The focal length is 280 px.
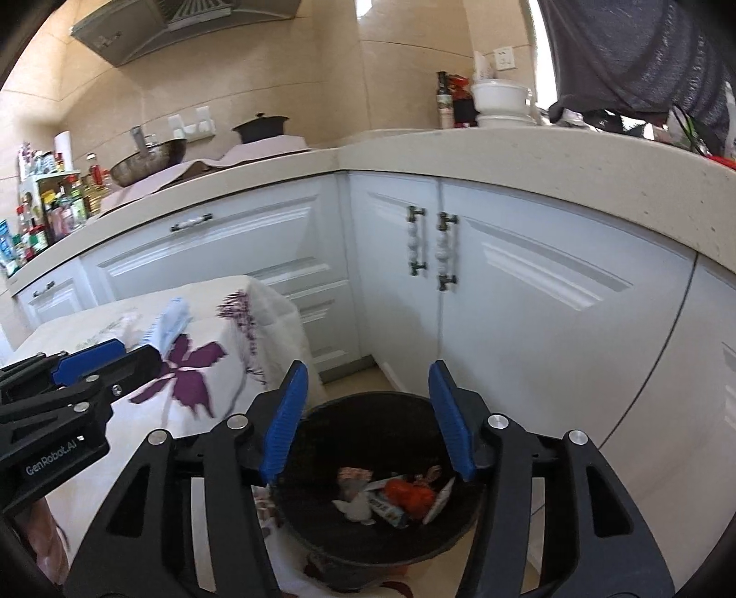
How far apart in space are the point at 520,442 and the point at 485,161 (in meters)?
0.268

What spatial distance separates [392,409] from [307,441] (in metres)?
0.137

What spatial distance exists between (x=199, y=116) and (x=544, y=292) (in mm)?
1231

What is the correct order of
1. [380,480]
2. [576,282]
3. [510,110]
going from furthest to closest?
[510,110] > [380,480] > [576,282]

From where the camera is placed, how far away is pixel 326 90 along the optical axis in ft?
3.123

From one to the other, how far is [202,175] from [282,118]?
0.374 m

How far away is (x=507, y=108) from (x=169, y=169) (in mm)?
952

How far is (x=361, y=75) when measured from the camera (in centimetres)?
65.1

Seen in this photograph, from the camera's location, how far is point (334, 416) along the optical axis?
15.84 inches

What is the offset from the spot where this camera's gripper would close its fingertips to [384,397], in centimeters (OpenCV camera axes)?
(2.2, 11.5, 28.0)

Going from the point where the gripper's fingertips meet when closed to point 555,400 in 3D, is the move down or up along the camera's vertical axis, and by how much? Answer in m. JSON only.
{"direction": "down", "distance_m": 0.087}

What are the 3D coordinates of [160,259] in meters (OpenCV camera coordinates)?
(-0.538, -0.096, 0.584)

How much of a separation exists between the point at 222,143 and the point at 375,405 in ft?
3.781

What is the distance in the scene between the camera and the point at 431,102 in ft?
2.442

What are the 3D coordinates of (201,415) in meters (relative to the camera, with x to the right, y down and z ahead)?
(-0.141, 0.099, 0.193)

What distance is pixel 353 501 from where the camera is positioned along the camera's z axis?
35.1cm

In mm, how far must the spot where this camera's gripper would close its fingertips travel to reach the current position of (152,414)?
202

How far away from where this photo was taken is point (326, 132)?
1090 mm

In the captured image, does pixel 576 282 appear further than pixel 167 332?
No

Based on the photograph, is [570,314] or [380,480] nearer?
[570,314]

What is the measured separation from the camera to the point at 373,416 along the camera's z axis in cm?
41.6

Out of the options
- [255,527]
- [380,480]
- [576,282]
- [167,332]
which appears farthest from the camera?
[380,480]

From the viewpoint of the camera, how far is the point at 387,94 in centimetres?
69.1

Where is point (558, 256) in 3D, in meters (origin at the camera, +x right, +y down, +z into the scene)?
(0.185, -0.039, 0.231)

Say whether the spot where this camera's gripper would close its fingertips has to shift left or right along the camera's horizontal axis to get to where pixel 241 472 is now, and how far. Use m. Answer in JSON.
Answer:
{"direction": "left", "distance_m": 0.034}

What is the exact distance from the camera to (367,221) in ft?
2.188

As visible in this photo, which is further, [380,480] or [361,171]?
[361,171]
